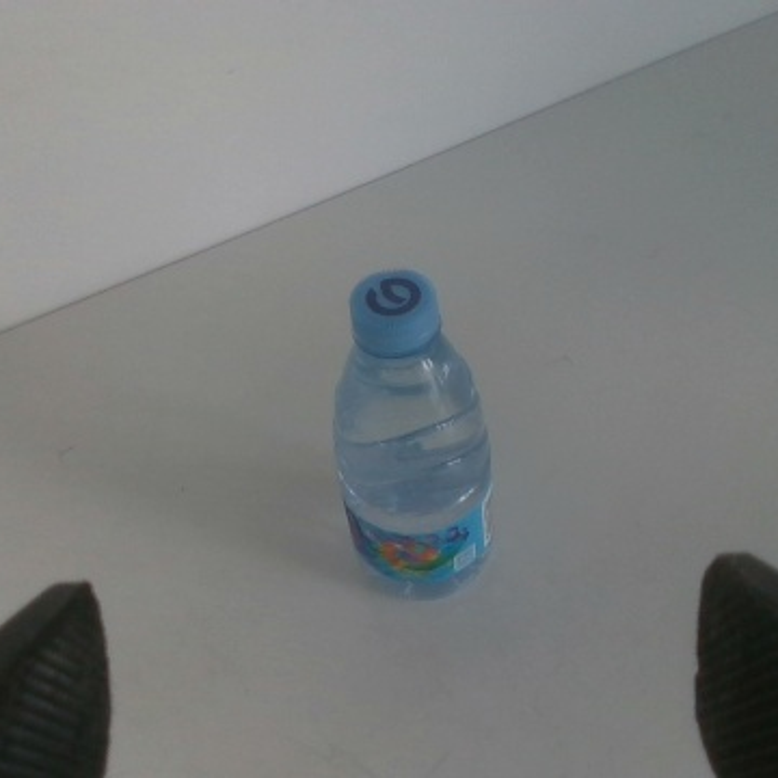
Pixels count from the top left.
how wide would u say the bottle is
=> ~2.3 in
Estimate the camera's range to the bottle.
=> ~14.5 in
